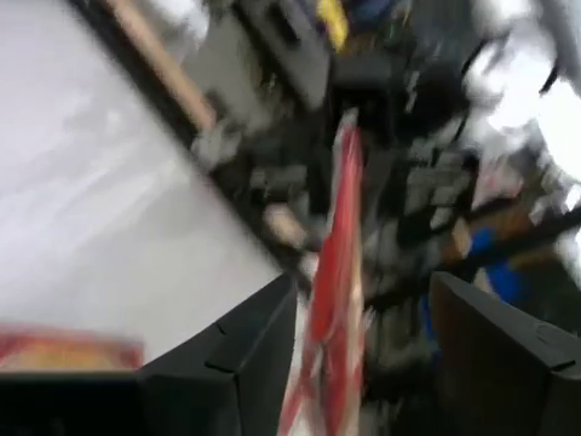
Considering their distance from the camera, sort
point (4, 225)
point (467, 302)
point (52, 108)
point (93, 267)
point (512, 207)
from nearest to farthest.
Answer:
1. point (467, 302)
2. point (4, 225)
3. point (93, 267)
4. point (52, 108)
5. point (512, 207)

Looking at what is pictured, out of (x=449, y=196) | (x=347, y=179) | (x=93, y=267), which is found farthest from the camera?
(x=93, y=267)

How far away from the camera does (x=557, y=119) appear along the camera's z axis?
3.562 meters

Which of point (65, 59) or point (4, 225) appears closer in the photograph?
point (4, 225)

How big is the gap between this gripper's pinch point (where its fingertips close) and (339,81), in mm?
204

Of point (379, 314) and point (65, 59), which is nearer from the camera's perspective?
point (65, 59)

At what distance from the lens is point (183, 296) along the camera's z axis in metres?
0.511

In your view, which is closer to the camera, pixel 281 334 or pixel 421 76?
pixel 281 334

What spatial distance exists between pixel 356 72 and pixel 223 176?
44.5cm

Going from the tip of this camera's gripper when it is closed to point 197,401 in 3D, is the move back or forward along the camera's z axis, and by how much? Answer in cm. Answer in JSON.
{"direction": "back", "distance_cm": 6.1}

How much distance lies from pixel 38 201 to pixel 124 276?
11.2cm

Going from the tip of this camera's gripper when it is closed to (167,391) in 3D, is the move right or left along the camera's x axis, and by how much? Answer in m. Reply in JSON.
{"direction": "left", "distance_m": 0.033}

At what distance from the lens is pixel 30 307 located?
358mm

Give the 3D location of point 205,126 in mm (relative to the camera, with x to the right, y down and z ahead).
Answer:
(-150, -163, 718)

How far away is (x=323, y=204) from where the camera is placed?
0.297 meters

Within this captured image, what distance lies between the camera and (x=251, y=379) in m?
0.065

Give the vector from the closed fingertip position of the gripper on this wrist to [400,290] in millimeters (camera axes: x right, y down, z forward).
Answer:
(185, 115, 610)

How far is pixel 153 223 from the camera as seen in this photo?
1.721ft

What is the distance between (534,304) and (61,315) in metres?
3.415

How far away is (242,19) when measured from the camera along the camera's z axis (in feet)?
3.007

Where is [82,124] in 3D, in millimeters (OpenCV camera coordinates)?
(-252, -115, 504)

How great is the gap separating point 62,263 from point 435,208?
35.3 centimetres

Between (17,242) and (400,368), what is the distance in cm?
76.5

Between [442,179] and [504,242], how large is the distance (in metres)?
0.435

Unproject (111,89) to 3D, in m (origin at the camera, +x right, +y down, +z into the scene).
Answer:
(-0.250, -0.182, 0.579)

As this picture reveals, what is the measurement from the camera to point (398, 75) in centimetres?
27.0

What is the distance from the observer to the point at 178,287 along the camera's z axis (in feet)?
1.672
